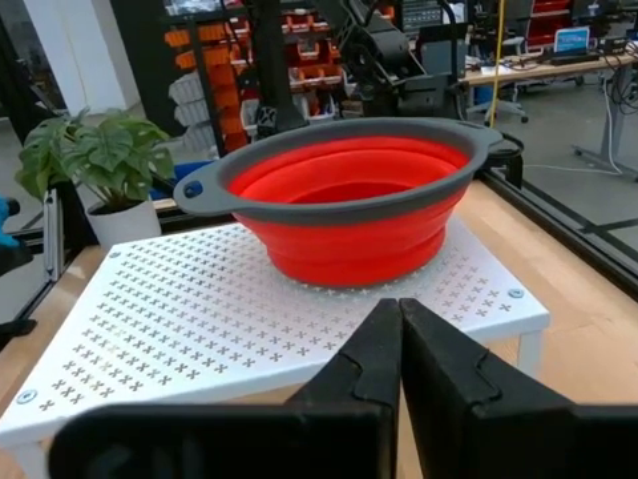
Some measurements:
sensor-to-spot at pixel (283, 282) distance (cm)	32.3
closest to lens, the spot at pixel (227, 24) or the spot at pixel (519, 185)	spot at pixel (519, 185)
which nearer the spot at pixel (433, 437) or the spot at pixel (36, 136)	spot at pixel (433, 437)
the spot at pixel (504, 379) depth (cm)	6.1
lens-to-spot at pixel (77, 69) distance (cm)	402.6
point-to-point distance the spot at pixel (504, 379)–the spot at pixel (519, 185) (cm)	81.8
